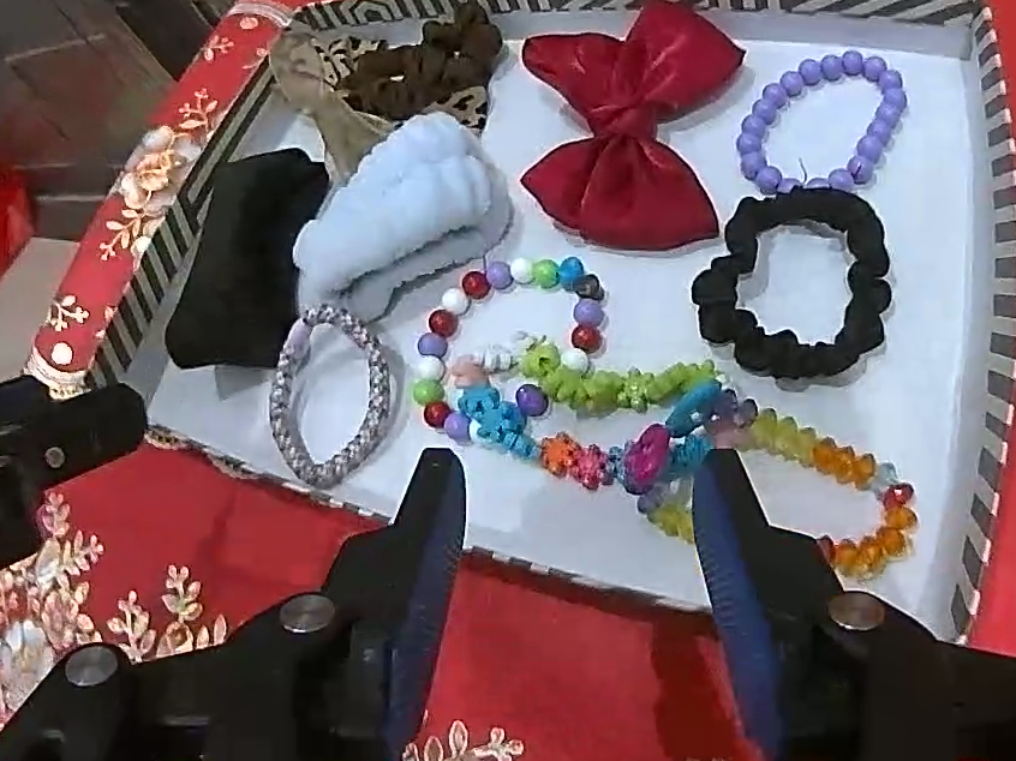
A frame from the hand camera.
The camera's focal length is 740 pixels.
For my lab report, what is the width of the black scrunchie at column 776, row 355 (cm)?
Close to 6.2 cm.
